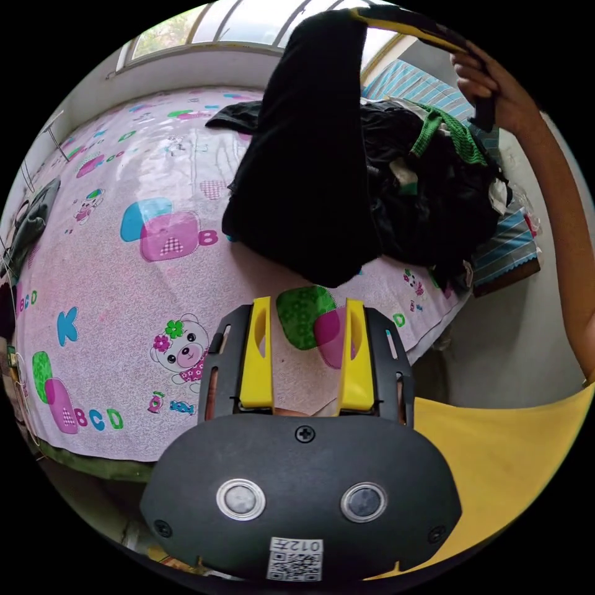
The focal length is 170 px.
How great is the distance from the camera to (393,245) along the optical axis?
56.2cm

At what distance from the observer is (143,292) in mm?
272

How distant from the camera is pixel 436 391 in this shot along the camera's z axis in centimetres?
177.4

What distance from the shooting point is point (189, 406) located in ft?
0.83

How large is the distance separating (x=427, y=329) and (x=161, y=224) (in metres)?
0.94

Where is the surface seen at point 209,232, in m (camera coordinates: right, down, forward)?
(-0.213, -0.164, 0.361)

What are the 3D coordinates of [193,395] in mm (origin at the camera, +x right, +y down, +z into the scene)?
(-200, 174, 262)

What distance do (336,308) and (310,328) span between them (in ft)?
0.29

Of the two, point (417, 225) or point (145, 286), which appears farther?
point (417, 225)

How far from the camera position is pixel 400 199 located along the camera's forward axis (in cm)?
53.7

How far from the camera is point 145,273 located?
0.925ft

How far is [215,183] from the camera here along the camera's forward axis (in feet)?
1.32

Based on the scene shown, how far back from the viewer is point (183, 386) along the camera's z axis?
26.1cm

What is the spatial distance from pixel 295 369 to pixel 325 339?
0.10m

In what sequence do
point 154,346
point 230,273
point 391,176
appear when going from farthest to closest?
point 391,176, point 230,273, point 154,346

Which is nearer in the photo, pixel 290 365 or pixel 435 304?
pixel 290 365

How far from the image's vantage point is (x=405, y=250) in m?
0.59

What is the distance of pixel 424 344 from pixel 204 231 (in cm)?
79.4

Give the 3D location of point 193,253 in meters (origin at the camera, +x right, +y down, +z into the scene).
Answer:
(-0.235, -0.108, 0.336)

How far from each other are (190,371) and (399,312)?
0.60m

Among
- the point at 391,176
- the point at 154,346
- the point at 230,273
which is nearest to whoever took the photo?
the point at 154,346

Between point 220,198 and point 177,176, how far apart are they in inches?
7.37

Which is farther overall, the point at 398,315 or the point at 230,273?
the point at 398,315
